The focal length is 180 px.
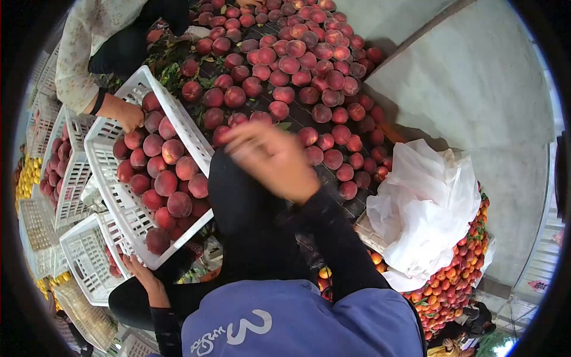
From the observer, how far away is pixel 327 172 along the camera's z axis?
0.77m

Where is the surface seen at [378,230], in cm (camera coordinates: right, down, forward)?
(31.1, 18.9, 57.2)

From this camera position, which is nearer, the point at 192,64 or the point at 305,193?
the point at 305,193

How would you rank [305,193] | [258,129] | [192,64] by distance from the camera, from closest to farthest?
[258,129] → [305,193] → [192,64]

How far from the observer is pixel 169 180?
0.46 metres

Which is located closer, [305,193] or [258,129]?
[258,129]

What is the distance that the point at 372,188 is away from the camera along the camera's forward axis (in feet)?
2.48

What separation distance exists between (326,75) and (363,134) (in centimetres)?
30.5

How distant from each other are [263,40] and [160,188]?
679mm

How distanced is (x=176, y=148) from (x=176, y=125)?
0.11 meters

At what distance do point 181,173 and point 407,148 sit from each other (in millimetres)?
756

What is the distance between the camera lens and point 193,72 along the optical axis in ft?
2.05

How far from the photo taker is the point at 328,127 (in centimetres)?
78.0

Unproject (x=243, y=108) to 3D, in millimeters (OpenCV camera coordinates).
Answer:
(-187, -271, 676)

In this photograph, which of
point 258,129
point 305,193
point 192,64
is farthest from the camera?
point 192,64

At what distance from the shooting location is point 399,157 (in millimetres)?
558

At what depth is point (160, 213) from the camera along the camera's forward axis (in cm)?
45.0

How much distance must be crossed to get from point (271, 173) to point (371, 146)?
2.234ft

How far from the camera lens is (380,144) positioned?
29.88 inches

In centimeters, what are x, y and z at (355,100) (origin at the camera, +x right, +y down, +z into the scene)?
(28.7, -33.8, 72.2)

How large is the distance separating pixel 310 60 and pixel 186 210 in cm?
69.6

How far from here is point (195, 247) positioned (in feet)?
1.97
